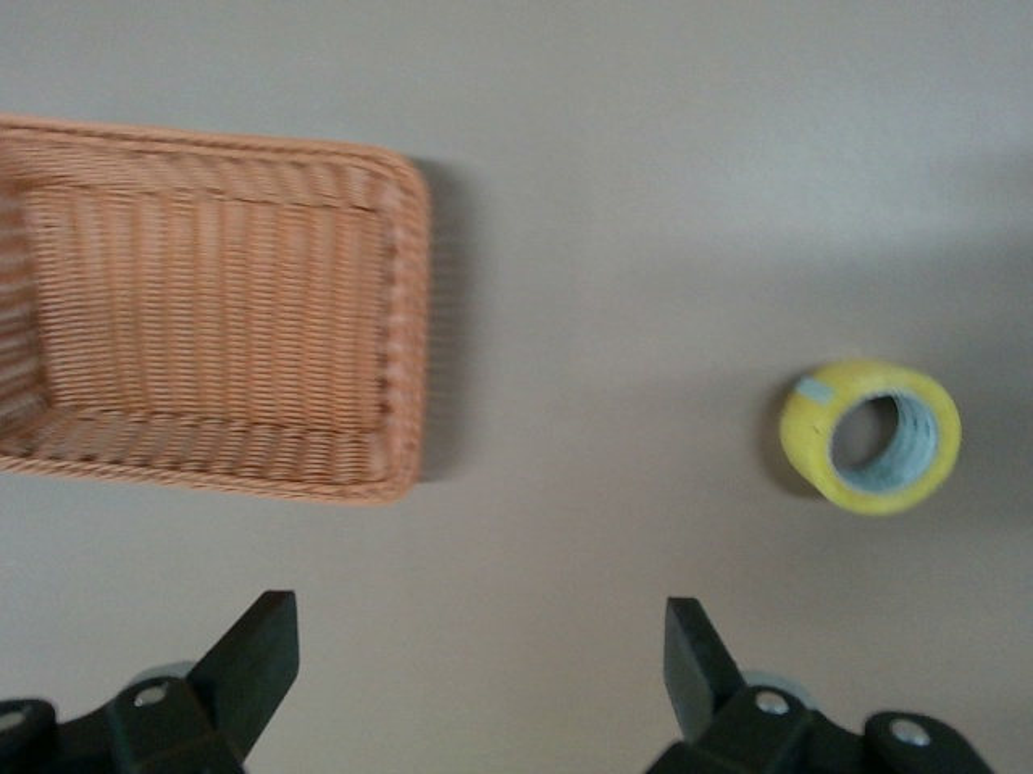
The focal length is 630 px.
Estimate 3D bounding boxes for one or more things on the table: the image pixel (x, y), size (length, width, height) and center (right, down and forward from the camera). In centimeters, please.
- yellow tape roll: [924, 450]; [11.9, 10.7, 5.3]; [26.0, 3.4, 46.3] cm

